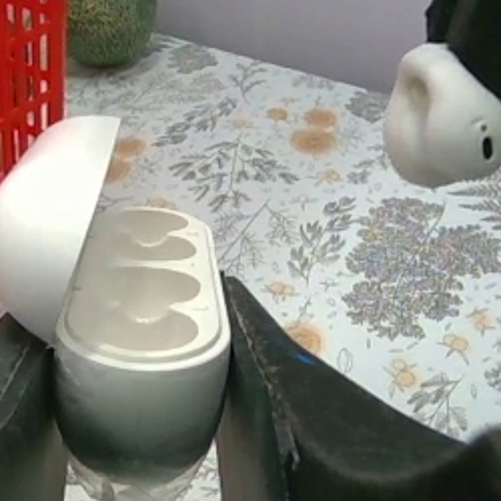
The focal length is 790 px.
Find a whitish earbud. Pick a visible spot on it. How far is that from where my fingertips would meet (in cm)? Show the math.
Where the fingertips would meet: pixel (143, 290), depth ≈ 14.9 cm
Whitish earbud: pixel (449, 133), depth ≈ 11.6 cm
Forward = object depth - fingertip depth = 11.6 - 14.9 = -3.3 cm
Right of the fingertips ≈ 4.6 cm
Down from the fingertips ≈ -2.7 cm
Total distance = sqrt(forward^2 + right^2 + down^2) = sqrt((-3.3)^2 + 4.6^2 + (-2.7)^2) = 6.3 cm
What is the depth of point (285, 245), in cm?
57.4
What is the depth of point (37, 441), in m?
0.092
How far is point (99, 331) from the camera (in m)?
0.101
